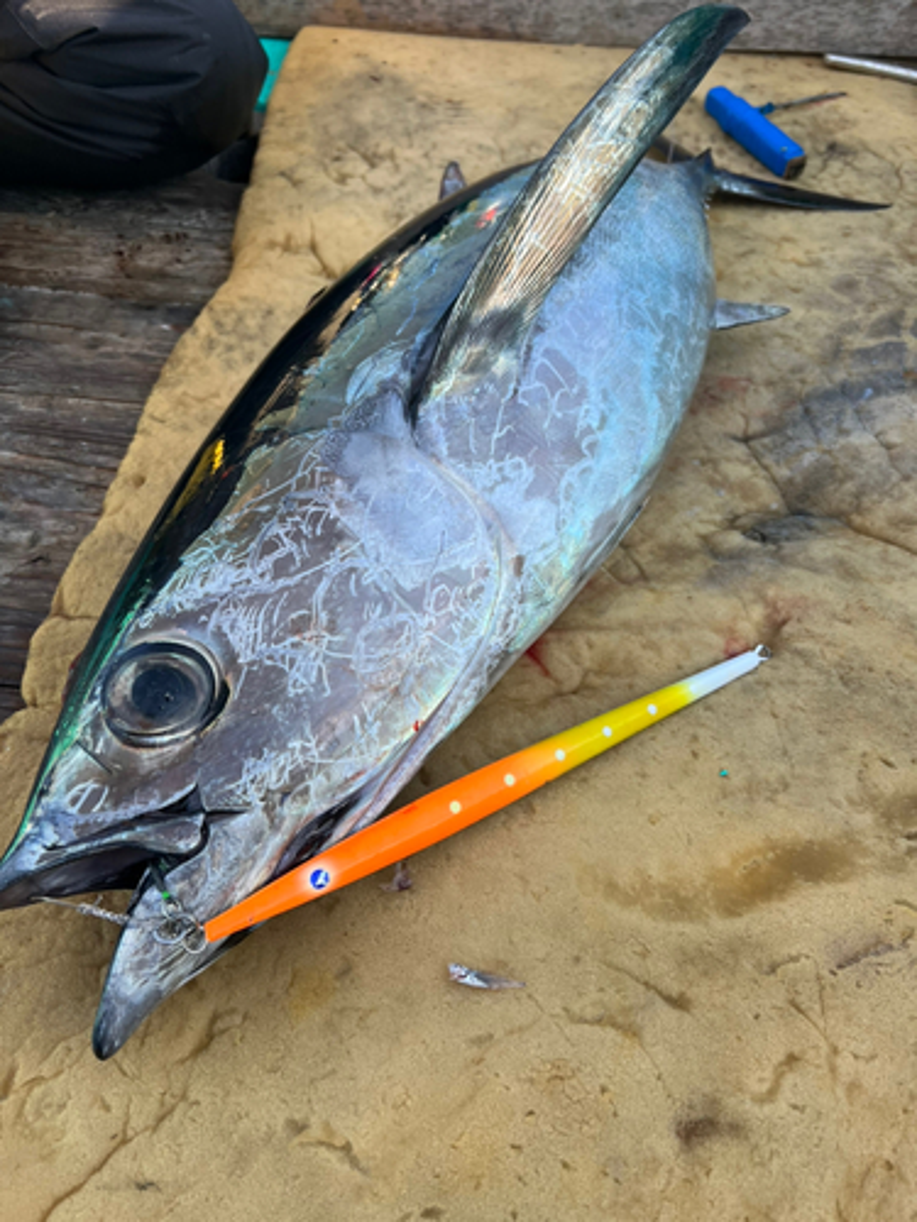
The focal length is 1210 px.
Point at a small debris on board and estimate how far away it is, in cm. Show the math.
Location: (482, 978)
Endpoints: (451, 973), (524, 986)
Size in pixels = √((524 - 451)² + (986 - 973)²) = 74 px
Real size ≈ 2.5 cm
Depth = focal length × real size / size in pixels = 1210 × 2.5 / 74 = 40.9 cm
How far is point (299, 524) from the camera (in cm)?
40.5
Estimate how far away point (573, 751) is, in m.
0.445
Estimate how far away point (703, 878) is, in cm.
42.5
